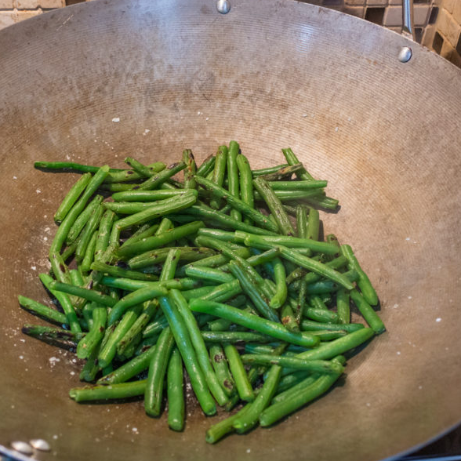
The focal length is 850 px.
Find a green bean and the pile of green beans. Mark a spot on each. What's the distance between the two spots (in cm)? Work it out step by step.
Green bean: pixel (252, 321), depth ≈ 42.7 cm
Pile of green beans: pixel (201, 288), depth ≈ 44.8 cm
Difference across the image ≈ 2.9 cm
Depth difference = 44.8 - 42.7 = 2.1 cm
Straight-line distance = √(difference across the image² + depth difference²) = √(2.9² + 2.1²) = 3.6 cm
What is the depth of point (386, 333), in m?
0.429
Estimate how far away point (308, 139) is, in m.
0.509
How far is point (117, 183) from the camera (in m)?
0.509
